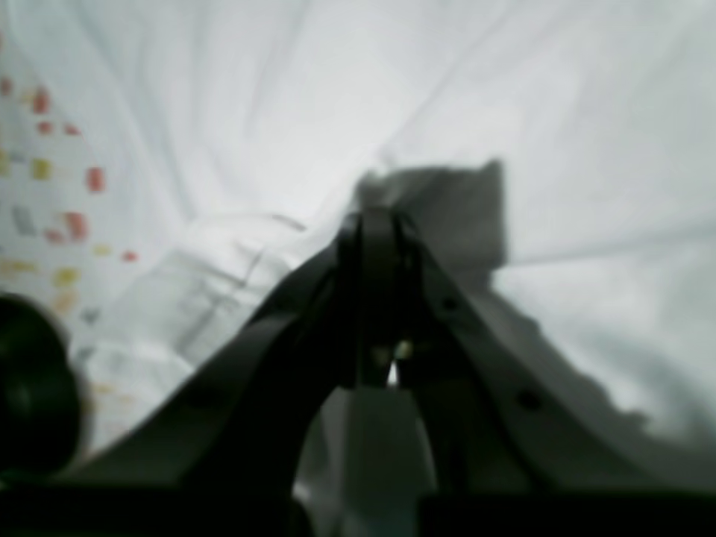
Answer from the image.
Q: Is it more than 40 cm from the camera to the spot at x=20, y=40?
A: nope
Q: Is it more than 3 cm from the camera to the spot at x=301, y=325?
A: yep
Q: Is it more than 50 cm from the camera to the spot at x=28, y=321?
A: nope
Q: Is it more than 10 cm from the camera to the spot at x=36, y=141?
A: yep
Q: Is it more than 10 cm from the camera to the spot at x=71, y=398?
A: yep
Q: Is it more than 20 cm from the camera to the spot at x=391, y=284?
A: nope
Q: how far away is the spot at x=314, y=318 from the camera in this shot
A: 8.3 cm
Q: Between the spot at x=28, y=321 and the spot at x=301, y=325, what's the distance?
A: 20.6 cm
